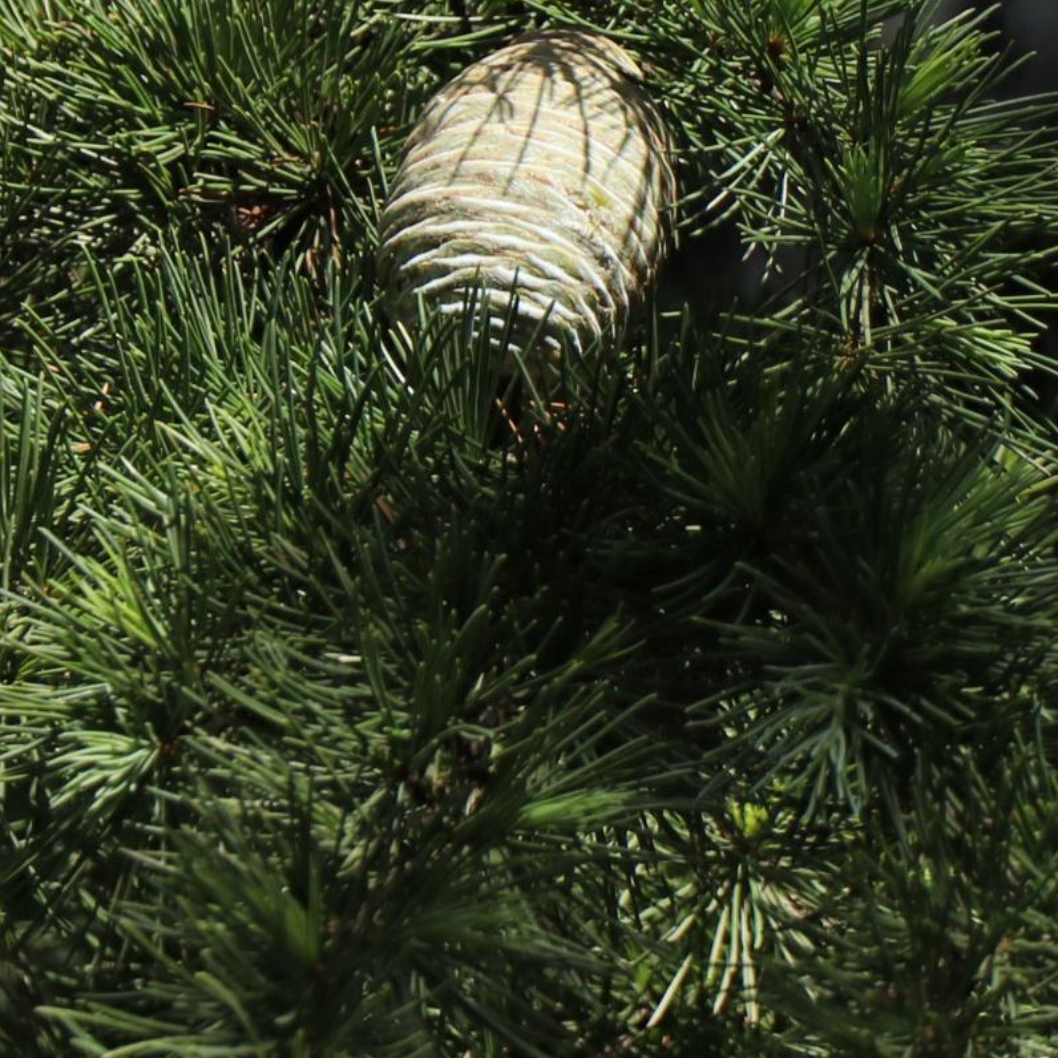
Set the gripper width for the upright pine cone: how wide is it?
0.062m
